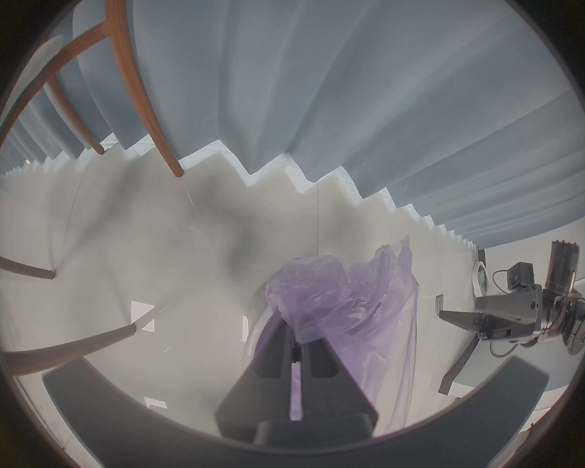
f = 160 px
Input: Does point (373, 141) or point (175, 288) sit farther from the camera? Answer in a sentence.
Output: For point (373, 141) versus point (175, 288), the deeper object is point (373, 141).
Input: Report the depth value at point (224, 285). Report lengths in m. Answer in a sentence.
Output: Looking through the camera, point (224, 285) is about 0.352 m away.
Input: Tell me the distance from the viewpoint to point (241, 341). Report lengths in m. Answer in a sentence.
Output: Point (241, 341) appears at a camera distance of 0.335 m.
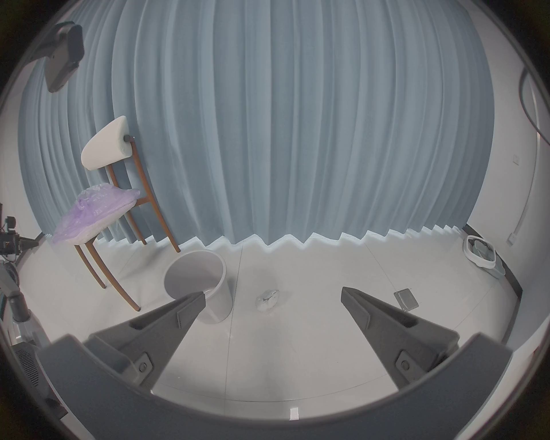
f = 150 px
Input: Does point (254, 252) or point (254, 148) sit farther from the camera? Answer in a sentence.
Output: For point (254, 252) versus point (254, 148), the deeper object is point (254, 252).
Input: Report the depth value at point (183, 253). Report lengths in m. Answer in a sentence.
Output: Looking through the camera, point (183, 253) is about 0.818 m away.
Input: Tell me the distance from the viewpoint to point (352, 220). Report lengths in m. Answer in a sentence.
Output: Point (352, 220) appears at a camera distance of 0.816 m.
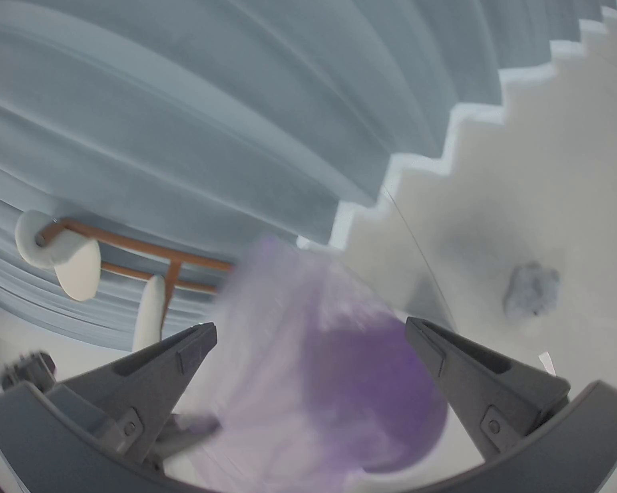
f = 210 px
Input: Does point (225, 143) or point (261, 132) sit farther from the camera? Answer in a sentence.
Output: For point (225, 143) versus point (261, 132), the deeper object is point (225, 143).
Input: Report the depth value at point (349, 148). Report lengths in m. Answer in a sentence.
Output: Looking through the camera, point (349, 148) is about 0.386 m away.
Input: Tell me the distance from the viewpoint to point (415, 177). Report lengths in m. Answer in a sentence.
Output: Point (415, 177) appears at a camera distance of 0.467 m.
